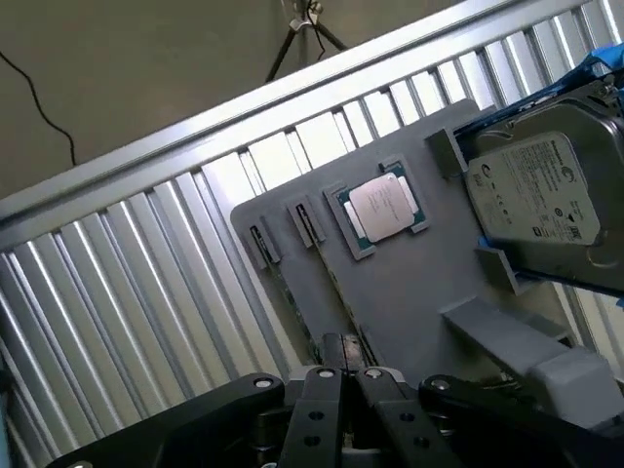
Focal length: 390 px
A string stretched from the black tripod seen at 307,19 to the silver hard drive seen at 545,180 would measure 69 cm.
